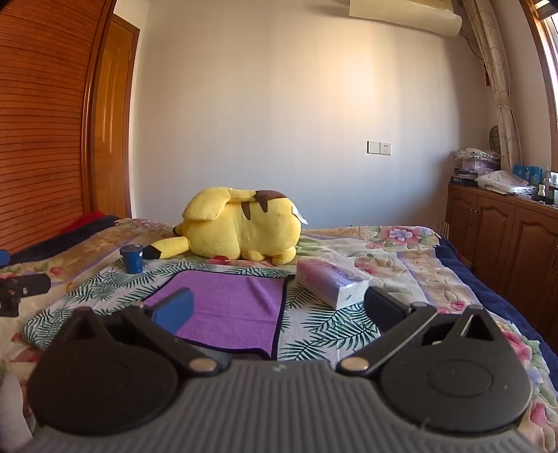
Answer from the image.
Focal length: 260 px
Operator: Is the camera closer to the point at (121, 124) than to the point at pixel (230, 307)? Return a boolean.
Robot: false
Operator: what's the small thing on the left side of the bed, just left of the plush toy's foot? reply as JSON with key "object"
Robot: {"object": "blue cup"}
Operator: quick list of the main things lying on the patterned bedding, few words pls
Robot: yellow plush toy, blue cup, purple cloth, pink and white box
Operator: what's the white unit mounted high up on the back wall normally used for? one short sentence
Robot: It looks like an air conditioner, which is used to cool a room.
